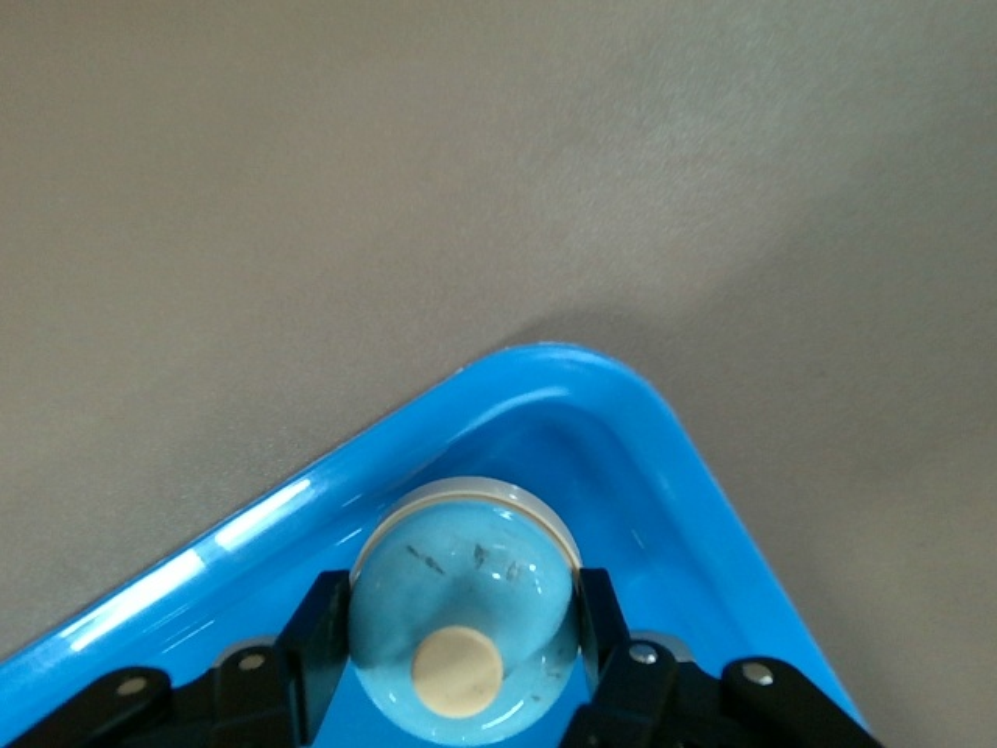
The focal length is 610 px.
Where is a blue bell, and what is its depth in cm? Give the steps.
Pixel: (455, 600)
Edge pixels: (349, 611), (572, 611)
Size in the image = 572 - 349 = 223 px
Real size: about 5.1 cm
Distance from the camera = focal length * real size / size in the image = 610 * 5.1 / 223 = 14.0 cm
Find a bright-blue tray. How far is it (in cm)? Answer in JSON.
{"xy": [664, 429], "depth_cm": 14.9}
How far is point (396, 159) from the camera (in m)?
0.177
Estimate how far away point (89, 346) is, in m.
0.184
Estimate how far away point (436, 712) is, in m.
0.125
